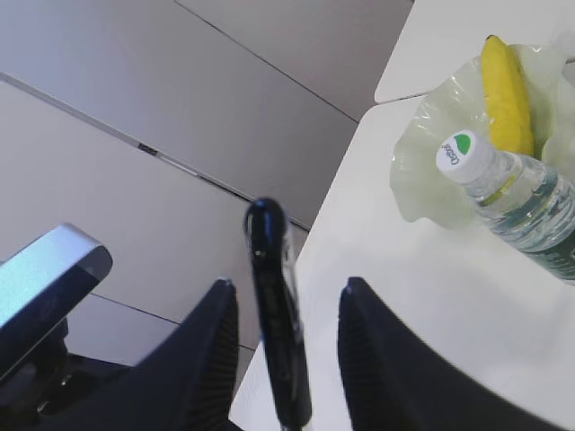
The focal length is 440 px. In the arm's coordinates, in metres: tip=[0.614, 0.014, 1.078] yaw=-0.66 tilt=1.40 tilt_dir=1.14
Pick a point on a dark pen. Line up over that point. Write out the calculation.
Dark pen: pixel (273, 304)
Where the gripper would land: right of the image
Offset right in the image ≈ 0.012 m (as if seen from straight overhead; perspective puts the point's pixel left of the landing spot)
Offset up in the image ≈ -0.017 m
Image right, in the arm's axes = (cos(yaw), sin(yaw)) = (cos(-0.66), sin(-0.66)) = (0.790, -0.613)
Image up, in the arm's axes = (-sin(yaw), cos(yaw)) = (0.613, 0.790)
Move = offset right × image right + offset up × image up = 0.012 × (0.790, -0.613) + (-0.017) × (0.613, 0.790) = (-0.001, -0.021) m
Goal = tip + move = (0.614, 0.014) + (-0.001, -0.021) = (0.613, -0.007) m
Length of the move = √((-0.001)² + (-0.021)²) = 0.021 m
Lined up already (within 0.02 m)? 0.021 ≥ 0.02, so no
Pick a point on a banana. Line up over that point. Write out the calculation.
Banana: pixel (507, 94)
Where the gripper would land: right of the image
Offset right in the image ≈ 0.046 m (as if seen from straight overhead; perspective puts the point's pixel left of the landing spot)
Offset up in the image ≈ 0.339 m
Image right, in the arm's axes = (cos(yaw), sin(yaw)) = (cos(-0.66), sin(-0.66)) = (0.790, -0.613)
Image up, in the arm's axes = (-sin(yaw), cos(yaw)) = (0.613, 0.790)
Move = offset right × image right + offset up × image up = 0.046 × (0.790, -0.613) + 0.339 × (0.613, 0.790) = (0.244, 0.240) m
Goal = tip + move = (0.614, 0.014) + (0.244, 0.240) = (0.858, 0.254) m
Length of the move = √(0.244² + 0.240²) = 0.342 m
Lined up already (within 0.02 m)? 0.342 ≥ 0.02, so no
